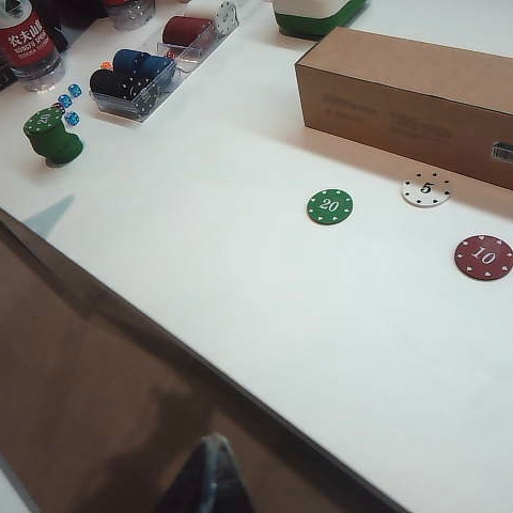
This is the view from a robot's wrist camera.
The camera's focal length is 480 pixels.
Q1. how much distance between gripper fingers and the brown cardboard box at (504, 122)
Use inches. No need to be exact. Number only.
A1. 13

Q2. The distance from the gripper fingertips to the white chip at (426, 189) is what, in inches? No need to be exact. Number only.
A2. 14

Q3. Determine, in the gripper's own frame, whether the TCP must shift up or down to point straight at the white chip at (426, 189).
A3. down

